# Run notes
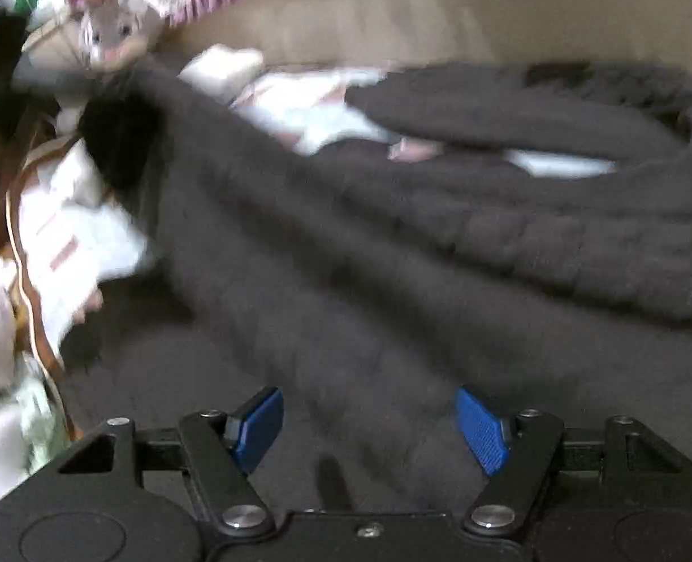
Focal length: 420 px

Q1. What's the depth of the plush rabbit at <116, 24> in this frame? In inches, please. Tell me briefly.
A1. Looks like 28.4 in.

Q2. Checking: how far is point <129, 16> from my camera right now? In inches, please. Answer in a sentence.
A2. Its depth is about 28.8 in.

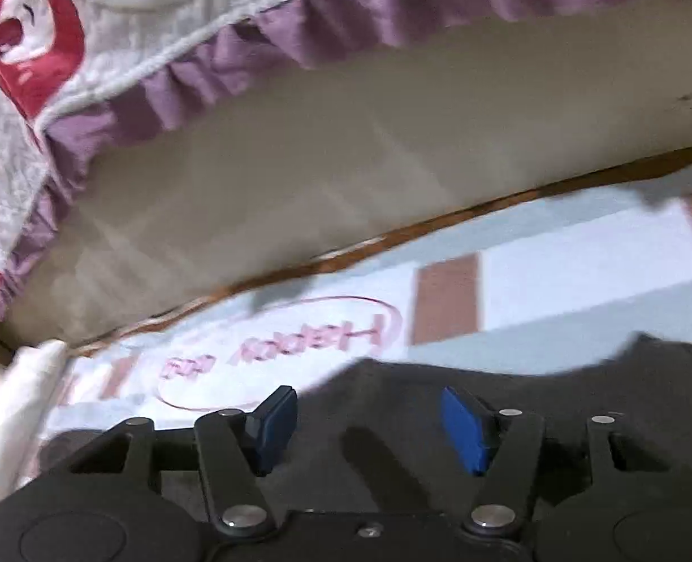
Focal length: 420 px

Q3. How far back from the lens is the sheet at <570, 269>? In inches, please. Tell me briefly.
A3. Roughly 8.2 in from the viewpoint.

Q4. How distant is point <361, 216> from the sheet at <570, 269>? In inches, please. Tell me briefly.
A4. Around 6.6 in, point to point.

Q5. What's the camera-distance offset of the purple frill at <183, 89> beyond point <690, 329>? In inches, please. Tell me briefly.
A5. Looks like 4.5 in.

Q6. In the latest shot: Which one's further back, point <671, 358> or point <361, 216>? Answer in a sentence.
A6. Point <361, 216> sits farther back.

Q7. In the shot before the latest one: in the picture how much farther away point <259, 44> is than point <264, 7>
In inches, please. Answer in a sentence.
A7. The gap is 3.7 in.

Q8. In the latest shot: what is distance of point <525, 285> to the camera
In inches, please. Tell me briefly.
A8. Depth: 8.6 in.

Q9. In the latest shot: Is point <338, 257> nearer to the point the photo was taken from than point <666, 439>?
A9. No

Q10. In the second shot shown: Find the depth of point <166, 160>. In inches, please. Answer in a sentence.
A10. The camera is 12.8 in from point <166, 160>.

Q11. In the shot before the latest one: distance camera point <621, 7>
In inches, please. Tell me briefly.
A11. About 10.7 in from the camera.

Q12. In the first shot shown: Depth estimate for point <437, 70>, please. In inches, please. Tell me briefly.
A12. Looks like 16.8 in.

